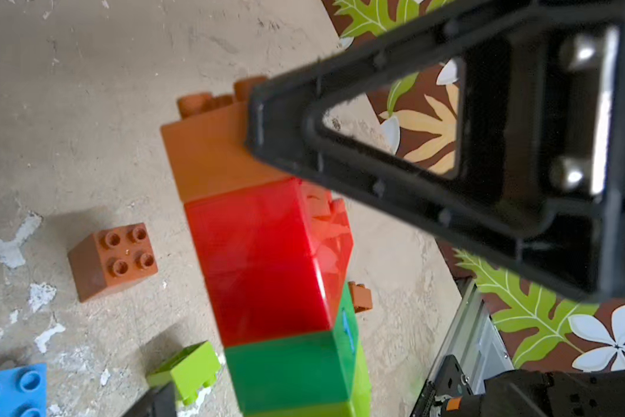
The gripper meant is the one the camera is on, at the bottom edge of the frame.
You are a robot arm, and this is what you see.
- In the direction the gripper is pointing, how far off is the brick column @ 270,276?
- Approx. 17 millimeters.
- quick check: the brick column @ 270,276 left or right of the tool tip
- Left, that's it.
